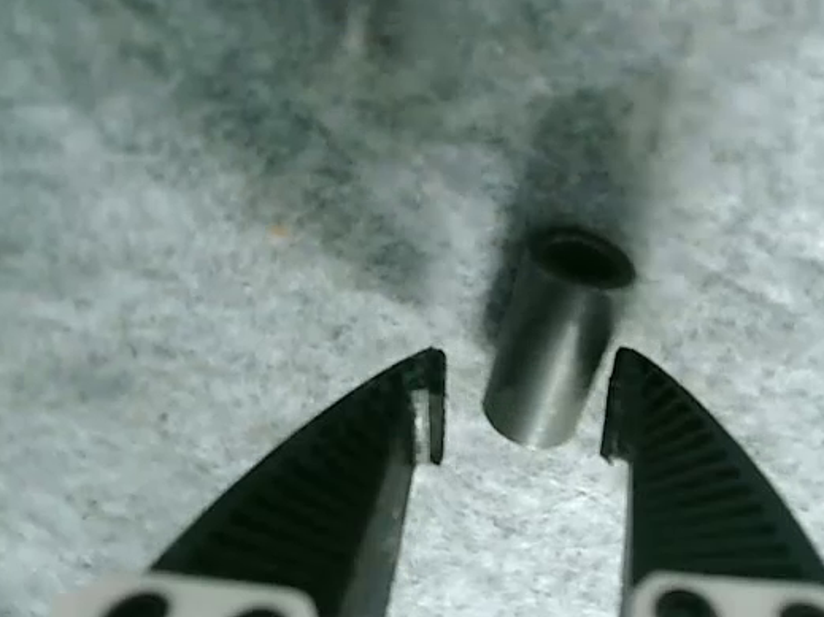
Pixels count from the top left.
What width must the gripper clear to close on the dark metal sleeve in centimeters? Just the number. 1.6
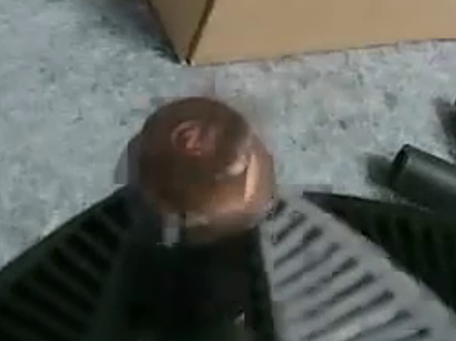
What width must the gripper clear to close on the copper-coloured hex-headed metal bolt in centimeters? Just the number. 2.0
